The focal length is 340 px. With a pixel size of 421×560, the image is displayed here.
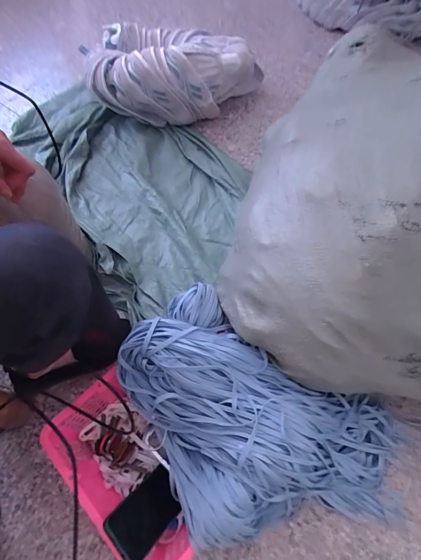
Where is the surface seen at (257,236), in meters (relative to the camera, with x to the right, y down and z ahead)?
(0.072, -0.066, 0.517)

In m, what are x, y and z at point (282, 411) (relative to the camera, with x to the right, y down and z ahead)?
(0.115, 0.209, 0.539)

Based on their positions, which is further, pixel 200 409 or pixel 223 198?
pixel 223 198

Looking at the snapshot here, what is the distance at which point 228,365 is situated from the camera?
21.60 inches

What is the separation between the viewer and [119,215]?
0.847 meters

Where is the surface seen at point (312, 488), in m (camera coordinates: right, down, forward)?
(0.168, 0.346, 0.561)

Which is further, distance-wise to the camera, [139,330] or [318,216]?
[139,330]

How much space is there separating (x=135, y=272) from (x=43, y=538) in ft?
1.683

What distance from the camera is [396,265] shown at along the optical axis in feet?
1.384

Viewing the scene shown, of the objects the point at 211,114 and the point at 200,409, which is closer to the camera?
the point at 200,409

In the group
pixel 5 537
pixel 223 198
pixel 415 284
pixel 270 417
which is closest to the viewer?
pixel 415 284

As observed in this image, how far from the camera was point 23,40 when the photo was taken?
1063 millimetres

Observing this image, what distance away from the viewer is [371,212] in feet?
1.419

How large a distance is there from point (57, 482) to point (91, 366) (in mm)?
213

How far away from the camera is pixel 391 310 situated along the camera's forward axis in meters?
0.435

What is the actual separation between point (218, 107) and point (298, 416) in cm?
76.4

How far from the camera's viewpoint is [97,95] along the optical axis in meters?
0.880

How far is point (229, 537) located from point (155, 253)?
1.879 ft

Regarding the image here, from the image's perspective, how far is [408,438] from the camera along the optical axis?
0.663 m

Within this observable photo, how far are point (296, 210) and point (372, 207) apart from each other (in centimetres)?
9.7

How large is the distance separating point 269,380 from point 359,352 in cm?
15.7

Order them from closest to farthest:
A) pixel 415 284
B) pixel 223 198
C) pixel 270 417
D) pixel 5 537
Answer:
1. pixel 415 284
2. pixel 270 417
3. pixel 5 537
4. pixel 223 198

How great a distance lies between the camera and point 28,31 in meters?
1.072
